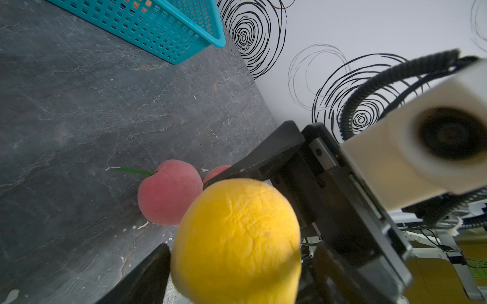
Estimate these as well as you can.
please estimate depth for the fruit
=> around 75 mm
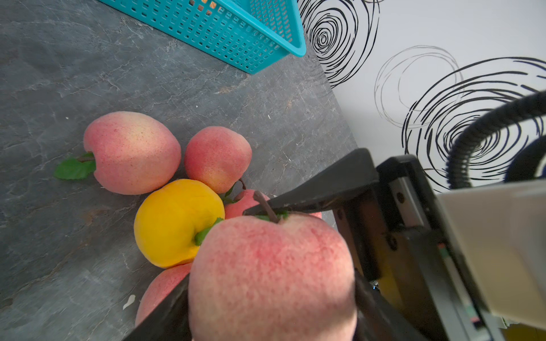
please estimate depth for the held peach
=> around 68 mm
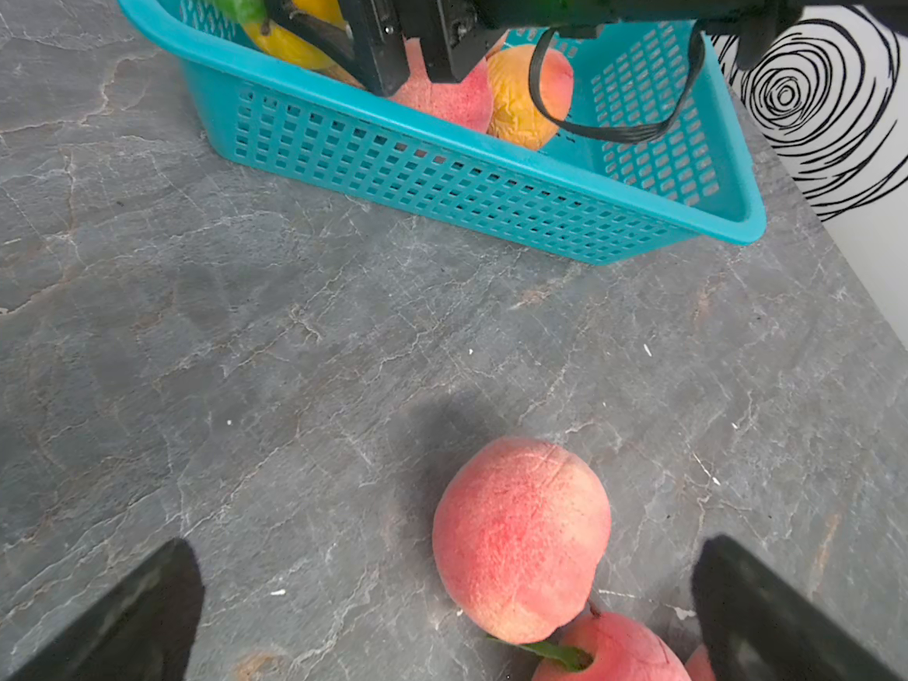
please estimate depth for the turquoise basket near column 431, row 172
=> around 285 mm
